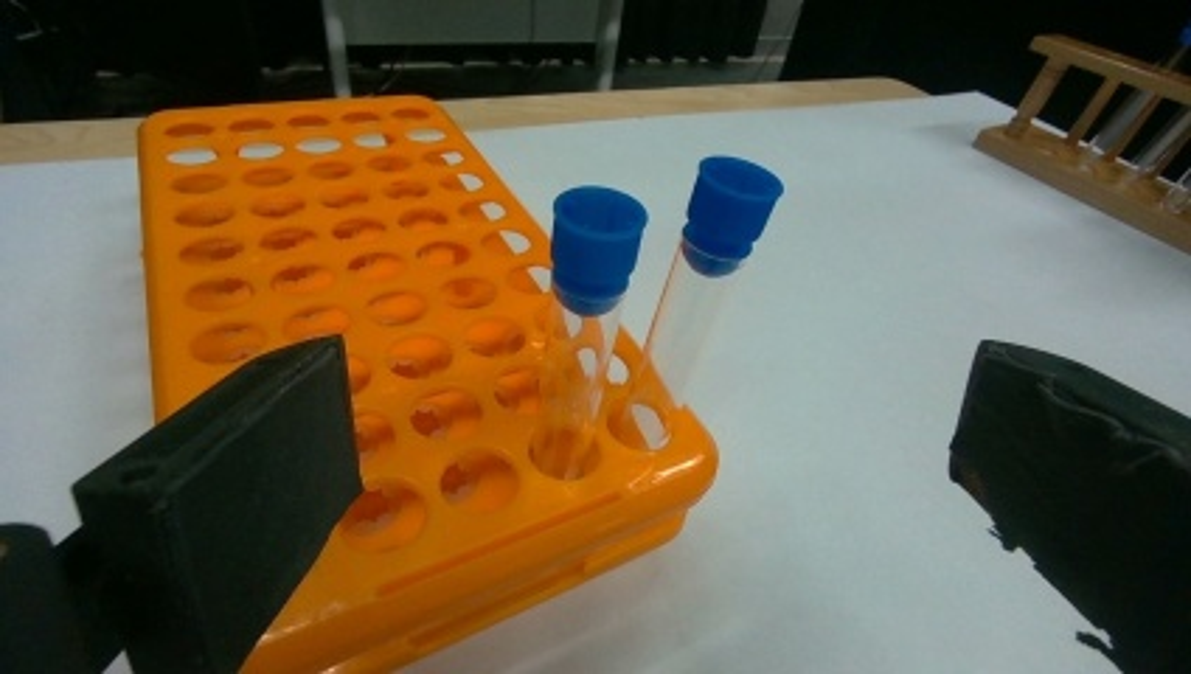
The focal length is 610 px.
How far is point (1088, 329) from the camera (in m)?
0.32
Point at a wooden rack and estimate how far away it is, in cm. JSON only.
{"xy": [1127, 189], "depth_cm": 43.0}
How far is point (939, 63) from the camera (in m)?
1.17
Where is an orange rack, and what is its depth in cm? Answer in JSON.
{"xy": [335, 223], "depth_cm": 21.1}
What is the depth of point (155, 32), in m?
1.45
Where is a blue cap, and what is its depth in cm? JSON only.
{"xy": [602, 217], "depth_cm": 10.8}
